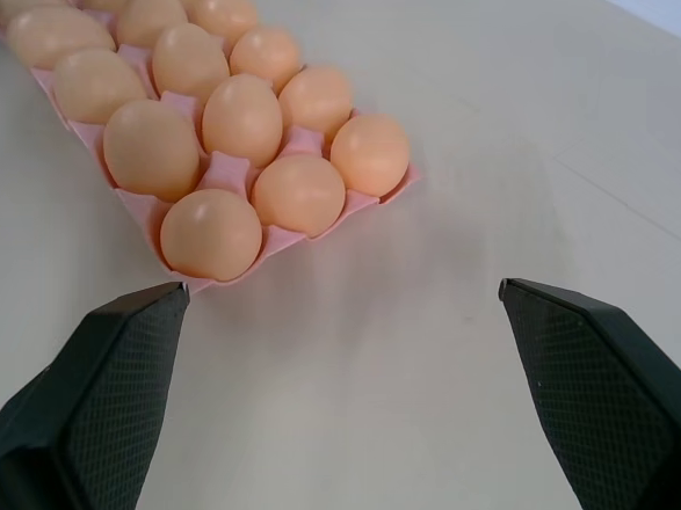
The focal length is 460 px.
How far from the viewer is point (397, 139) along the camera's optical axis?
22.1cm

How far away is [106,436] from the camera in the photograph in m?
0.061

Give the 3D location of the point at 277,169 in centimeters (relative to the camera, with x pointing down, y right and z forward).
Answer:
(-3.7, -2.7, 19.6)

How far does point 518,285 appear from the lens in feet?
0.330

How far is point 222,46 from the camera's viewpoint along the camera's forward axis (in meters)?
0.259

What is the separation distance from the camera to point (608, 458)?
0.067 metres

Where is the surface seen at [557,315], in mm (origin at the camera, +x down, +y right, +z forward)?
(11, 38, 81)

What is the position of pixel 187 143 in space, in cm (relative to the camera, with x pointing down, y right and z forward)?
(-4.8, -6.5, 19.3)

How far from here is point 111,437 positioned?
2.48 inches

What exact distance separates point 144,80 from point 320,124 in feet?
0.298

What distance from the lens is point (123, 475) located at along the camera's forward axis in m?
0.066

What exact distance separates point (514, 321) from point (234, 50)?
21.8 cm

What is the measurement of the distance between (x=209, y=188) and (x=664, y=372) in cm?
16.7

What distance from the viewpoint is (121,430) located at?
0.066m

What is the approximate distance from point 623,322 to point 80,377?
0.263 ft

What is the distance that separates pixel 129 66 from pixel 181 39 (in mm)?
30

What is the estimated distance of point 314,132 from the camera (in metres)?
0.225

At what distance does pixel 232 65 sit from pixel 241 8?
0.043 metres
